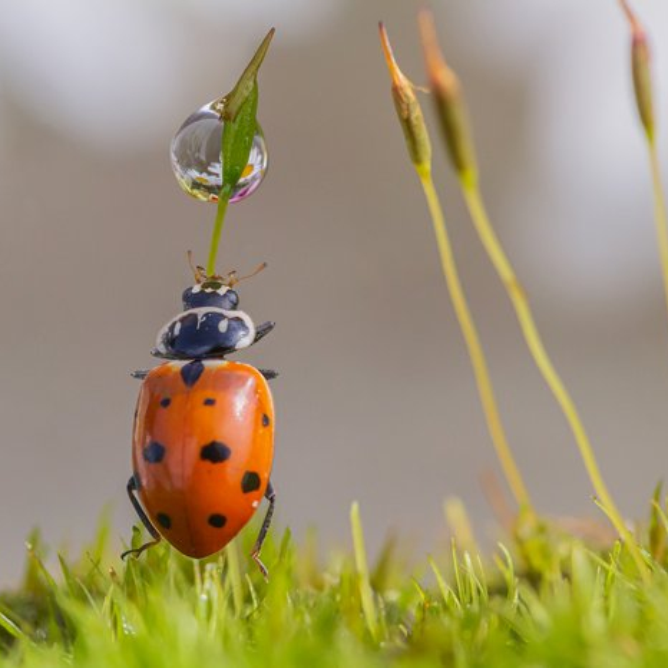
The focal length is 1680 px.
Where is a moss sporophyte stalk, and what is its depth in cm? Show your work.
Pixel: (501, 264)
Endpoints: (419, 15), (642, 574)
Size in the image = √((642 - 419)² + (574 - 15)²) = 602 px
Real size ≈ 1.0 cm
Distance from the camera = focal length · real size / size in the image = 1680 · 1.0 / 602 = 2.8 cm
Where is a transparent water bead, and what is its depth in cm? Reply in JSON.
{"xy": [208, 158], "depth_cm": 3.3}
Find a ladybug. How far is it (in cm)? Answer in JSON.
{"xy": [202, 426], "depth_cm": 3.5}
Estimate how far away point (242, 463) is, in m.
0.04
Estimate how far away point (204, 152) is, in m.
0.03
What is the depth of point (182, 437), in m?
0.04
